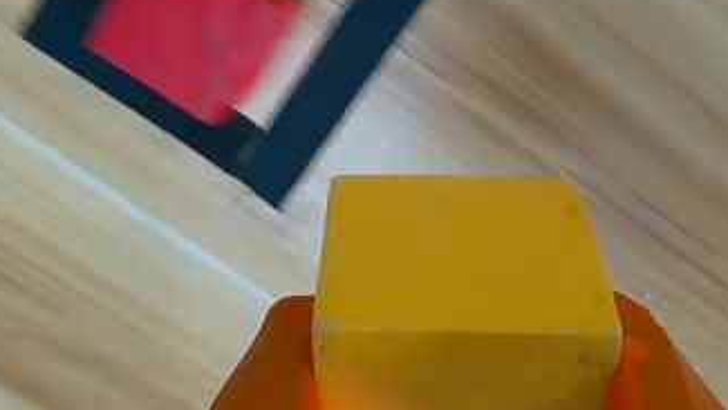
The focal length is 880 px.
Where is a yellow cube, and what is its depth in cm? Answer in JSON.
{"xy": [464, 317], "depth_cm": 12.1}
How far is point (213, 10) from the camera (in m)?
0.252
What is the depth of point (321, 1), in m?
0.276
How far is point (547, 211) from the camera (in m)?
0.139
